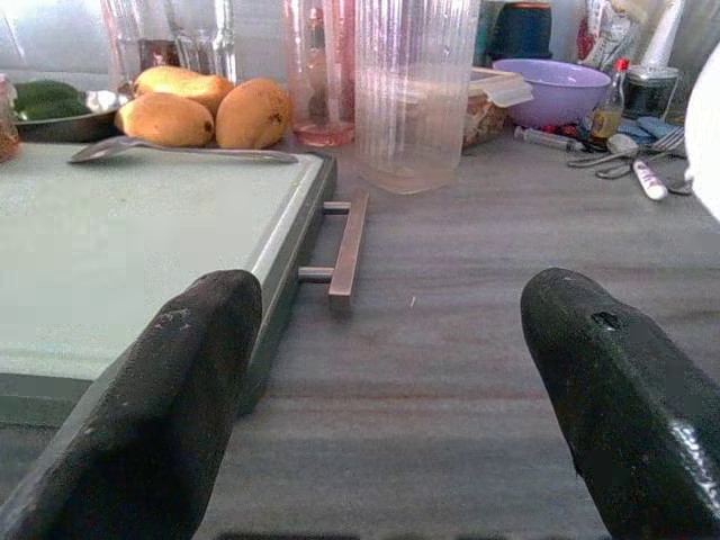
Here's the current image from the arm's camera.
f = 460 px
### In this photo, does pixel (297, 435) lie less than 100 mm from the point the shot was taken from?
nope

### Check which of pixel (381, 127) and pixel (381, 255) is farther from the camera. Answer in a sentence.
In this photo, of pixel (381, 127) and pixel (381, 255), the more distant one is pixel (381, 127).

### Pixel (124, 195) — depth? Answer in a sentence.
From where the picture was taken, pixel (124, 195) is about 310 mm away.

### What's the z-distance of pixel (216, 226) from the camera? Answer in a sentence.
The z-distance from the camera to pixel (216, 226) is 271 mm.

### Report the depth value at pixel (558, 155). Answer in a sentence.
Relative to the camera, pixel (558, 155) sits at a depth of 456 mm.

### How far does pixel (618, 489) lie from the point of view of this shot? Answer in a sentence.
Pixel (618, 489) lies at roughly 66 mm from the camera.

